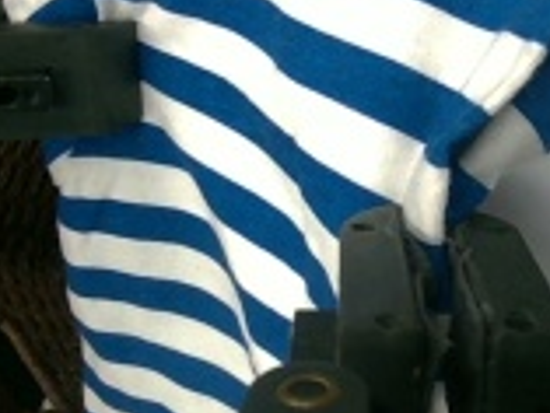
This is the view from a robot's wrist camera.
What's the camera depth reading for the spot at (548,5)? 90 millimeters
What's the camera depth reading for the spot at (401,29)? 108 millimeters
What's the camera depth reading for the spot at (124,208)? 179 millimeters
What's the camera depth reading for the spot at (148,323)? 185 millimeters
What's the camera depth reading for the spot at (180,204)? 171 millimeters
